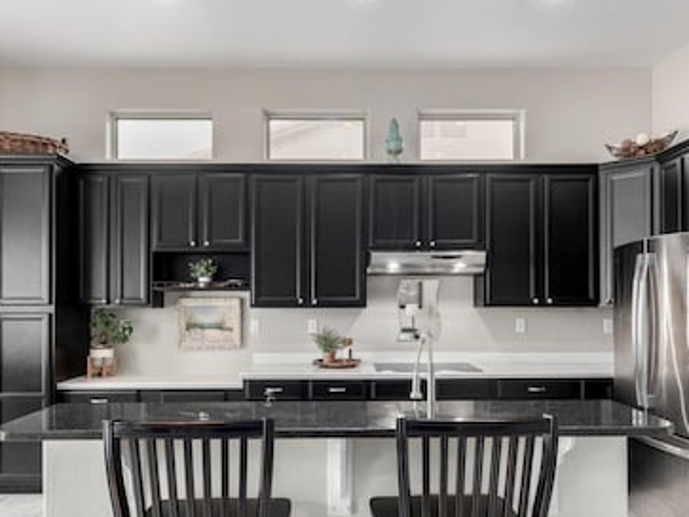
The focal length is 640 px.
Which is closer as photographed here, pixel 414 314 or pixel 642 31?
pixel 414 314

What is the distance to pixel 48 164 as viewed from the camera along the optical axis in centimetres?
452

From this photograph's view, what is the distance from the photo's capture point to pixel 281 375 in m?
4.50

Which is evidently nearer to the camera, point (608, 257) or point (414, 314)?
point (414, 314)

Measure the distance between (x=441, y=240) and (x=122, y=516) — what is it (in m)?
3.47

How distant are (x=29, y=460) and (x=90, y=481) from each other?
8.62 feet

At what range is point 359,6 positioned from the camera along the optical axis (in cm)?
405

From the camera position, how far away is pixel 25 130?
5122 mm

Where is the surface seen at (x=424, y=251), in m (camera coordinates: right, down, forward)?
(0.60, -0.05, 4.79)

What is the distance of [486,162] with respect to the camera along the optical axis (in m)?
4.98

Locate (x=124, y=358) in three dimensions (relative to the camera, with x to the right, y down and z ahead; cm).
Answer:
(-176, 80, 508)

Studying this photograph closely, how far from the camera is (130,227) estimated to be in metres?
4.82

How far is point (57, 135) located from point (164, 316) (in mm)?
1671

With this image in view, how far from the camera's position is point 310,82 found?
5149mm

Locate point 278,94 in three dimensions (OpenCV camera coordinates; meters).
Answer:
(-0.53, -1.31, 5.15)

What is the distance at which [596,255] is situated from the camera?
4769 millimetres

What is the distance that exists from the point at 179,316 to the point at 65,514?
2.91 metres

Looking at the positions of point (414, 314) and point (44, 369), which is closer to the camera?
point (414, 314)

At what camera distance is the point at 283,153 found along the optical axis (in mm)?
5214

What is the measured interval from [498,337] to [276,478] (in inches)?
126

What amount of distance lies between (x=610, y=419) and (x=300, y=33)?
10.9 feet
